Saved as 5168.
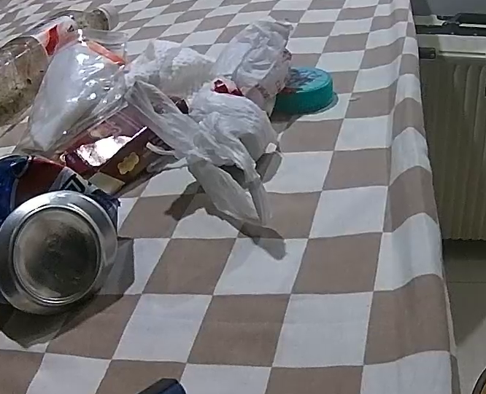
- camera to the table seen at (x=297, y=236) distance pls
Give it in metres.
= 0.285
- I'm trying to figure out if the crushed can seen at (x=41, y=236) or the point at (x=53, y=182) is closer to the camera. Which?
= crushed can seen at (x=41, y=236)
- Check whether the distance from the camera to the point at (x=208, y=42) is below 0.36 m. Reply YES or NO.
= NO.
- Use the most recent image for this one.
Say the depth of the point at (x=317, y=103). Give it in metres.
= 0.388
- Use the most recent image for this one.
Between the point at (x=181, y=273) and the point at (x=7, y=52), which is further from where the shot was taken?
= point at (x=7, y=52)
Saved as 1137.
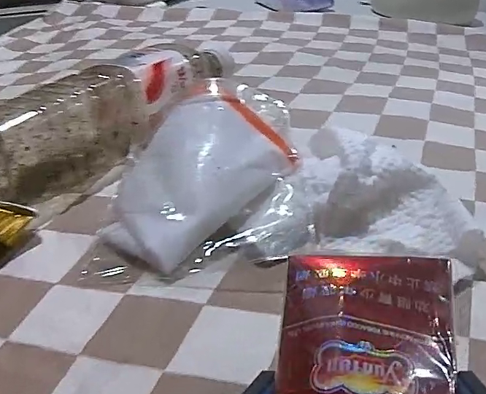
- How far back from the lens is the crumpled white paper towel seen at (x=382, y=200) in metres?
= 0.264
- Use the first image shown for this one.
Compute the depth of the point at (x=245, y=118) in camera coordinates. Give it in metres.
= 0.327
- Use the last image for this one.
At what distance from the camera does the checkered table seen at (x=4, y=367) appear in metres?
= 0.206
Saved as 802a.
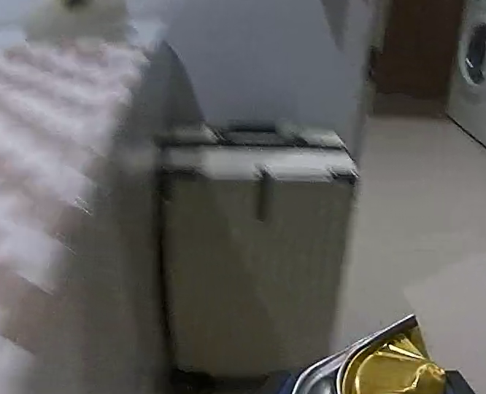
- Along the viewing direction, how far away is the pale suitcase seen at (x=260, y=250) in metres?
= 0.988
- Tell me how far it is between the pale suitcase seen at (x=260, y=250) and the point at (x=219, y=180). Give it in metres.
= 0.159
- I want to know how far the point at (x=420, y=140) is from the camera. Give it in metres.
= 2.654
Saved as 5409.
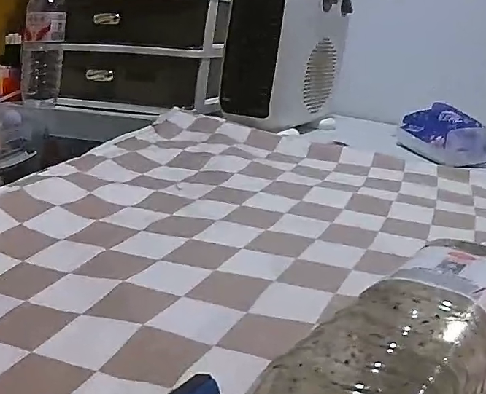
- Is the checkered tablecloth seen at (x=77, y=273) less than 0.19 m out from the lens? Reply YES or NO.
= NO.
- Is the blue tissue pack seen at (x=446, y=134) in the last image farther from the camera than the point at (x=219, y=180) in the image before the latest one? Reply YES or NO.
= NO.
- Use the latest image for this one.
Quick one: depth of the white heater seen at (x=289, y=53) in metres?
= 0.673
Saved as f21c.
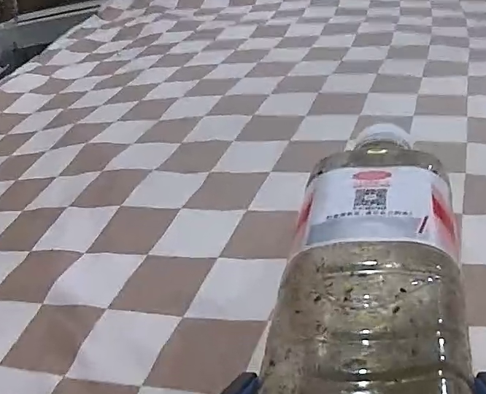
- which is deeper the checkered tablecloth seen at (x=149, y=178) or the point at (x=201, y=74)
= point at (x=201, y=74)
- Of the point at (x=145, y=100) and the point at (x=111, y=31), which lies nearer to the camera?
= point at (x=145, y=100)
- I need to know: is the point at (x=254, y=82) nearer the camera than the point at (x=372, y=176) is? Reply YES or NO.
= NO.
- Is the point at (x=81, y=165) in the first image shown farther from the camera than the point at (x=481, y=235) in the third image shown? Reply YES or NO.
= NO.
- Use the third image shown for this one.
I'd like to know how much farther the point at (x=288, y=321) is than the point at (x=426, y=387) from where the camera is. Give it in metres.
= 0.944
